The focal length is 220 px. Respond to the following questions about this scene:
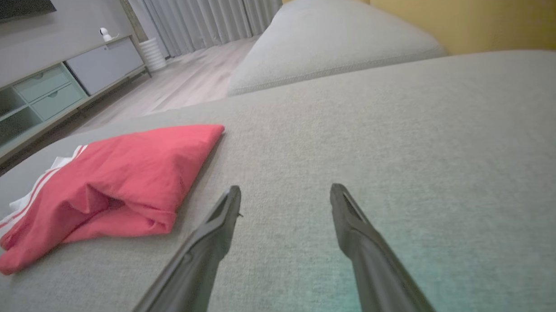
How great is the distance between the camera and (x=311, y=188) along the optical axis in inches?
6.79

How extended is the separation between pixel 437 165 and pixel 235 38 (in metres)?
3.831

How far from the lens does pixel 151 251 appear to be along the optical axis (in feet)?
0.541

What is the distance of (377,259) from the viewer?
68mm

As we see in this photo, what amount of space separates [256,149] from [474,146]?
7.33 inches

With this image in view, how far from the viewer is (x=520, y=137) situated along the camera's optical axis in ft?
0.543

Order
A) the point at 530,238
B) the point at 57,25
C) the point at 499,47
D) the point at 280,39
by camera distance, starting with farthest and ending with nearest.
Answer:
the point at 57,25, the point at 280,39, the point at 499,47, the point at 530,238

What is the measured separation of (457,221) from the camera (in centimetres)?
12.8

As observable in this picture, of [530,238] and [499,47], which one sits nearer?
[530,238]

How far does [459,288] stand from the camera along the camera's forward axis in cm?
10.4

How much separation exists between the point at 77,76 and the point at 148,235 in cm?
249.3

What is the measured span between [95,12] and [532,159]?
3.560 m

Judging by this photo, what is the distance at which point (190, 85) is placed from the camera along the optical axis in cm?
205.4

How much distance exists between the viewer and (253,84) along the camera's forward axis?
1.876 ft

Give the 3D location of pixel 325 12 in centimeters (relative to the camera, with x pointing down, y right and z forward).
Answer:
(-61.3, 20.3, 99.1)

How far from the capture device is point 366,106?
0.818ft

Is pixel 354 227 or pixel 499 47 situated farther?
pixel 499 47

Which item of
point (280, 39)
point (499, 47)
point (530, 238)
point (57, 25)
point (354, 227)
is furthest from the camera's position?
point (57, 25)

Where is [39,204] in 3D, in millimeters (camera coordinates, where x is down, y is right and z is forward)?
(45, -226, 202)

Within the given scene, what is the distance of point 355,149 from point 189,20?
3999 millimetres

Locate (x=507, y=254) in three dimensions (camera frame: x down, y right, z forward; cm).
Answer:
(5.3, 12.4, 10.9)

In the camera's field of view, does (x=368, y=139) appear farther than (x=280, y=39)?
No

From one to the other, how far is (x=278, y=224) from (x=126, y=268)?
12.0 centimetres
